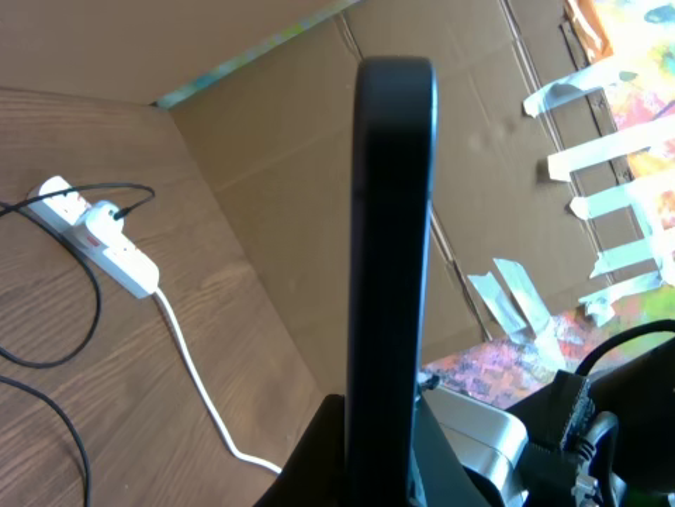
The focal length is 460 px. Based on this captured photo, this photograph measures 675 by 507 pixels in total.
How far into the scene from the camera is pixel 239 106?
3.379 ft

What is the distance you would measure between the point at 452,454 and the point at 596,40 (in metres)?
1.076

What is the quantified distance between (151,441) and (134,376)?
8.8cm

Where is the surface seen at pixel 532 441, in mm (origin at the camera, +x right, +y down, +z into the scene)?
(63, 61, 145)

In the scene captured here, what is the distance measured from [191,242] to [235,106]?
339 millimetres

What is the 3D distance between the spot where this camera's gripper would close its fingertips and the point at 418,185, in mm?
59

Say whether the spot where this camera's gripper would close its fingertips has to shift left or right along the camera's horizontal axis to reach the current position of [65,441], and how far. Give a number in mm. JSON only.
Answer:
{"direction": "left", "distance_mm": 295}

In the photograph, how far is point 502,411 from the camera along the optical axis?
0.486 feet

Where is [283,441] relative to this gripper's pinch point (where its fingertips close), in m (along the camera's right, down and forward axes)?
(-0.108, 0.334, 0.803)

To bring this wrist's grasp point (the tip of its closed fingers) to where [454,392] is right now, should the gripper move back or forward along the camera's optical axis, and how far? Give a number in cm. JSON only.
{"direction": "forward", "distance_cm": 6.7}

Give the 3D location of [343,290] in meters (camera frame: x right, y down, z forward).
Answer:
(0.016, 0.089, 1.102)

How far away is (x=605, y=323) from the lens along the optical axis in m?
1.035

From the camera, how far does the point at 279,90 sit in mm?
1009

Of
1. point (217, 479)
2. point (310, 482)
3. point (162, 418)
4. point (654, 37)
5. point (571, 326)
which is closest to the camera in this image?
point (310, 482)

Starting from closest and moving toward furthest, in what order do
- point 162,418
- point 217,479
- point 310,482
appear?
1. point 310,482
2. point 162,418
3. point 217,479

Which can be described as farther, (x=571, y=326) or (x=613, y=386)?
(x=571, y=326)

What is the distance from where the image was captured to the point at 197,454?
66.9 cm

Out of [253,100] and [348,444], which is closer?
[348,444]

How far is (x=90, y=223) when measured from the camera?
23.73 inches

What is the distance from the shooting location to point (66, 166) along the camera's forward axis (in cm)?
67.6

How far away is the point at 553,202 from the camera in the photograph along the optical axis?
986 millimetres

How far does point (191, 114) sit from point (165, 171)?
0.197m

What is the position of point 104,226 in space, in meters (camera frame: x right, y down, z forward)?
(-0.308, -0.036, 0.615)

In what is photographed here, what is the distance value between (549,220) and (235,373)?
736mm

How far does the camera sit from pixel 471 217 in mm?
1018

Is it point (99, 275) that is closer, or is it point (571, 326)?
point (99, 275)

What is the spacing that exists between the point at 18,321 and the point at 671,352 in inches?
23.06
